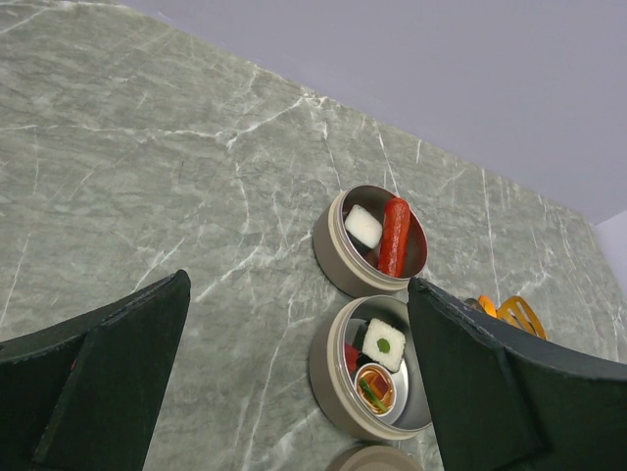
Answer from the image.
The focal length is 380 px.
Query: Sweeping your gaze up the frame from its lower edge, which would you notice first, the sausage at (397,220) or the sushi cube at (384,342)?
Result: The sushi cube.
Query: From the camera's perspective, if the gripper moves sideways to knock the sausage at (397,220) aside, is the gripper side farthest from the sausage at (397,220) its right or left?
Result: Left.
